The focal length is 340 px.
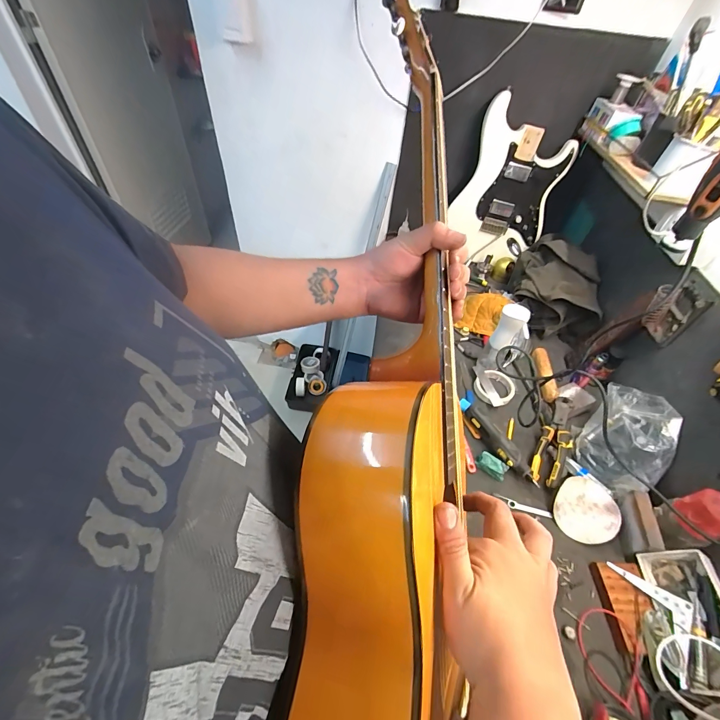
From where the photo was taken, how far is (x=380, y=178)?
114.5 cm

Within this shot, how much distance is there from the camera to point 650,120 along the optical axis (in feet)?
2.538

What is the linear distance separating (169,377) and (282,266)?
0.732ft

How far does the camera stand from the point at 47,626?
12.6 centimetres

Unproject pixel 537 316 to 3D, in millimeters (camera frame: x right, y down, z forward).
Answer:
(505, -122, 967)

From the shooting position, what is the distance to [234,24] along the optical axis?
87.4cm

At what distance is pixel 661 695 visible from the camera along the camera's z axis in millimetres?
494

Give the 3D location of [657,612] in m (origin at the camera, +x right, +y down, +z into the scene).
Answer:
(0.469, 0.399, 0.538)

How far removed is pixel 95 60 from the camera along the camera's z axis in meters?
1.199

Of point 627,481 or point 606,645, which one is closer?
point 606,645

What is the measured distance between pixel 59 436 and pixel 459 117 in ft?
3.761

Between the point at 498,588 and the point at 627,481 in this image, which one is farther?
the point at 627,481

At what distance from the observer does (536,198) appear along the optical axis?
1.028m

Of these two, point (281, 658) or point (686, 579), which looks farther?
point (686, 579)

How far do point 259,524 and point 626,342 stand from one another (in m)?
0.862

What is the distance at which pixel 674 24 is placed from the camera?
2.548ft

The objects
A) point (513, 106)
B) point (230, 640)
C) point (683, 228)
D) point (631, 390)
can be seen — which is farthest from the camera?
point (513, 106)

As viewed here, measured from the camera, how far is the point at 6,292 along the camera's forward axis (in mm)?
145

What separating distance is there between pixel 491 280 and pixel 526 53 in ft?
1.882

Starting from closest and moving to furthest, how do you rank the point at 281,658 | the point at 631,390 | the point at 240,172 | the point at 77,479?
1. the point at 77,479
2. the point at 281,658
3. the point at 631,390
4. the point at 240,172

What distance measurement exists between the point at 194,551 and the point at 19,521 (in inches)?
3.54

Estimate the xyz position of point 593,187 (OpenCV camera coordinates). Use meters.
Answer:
(0.624, -0.462, 0.912)

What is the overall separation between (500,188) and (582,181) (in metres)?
0.212
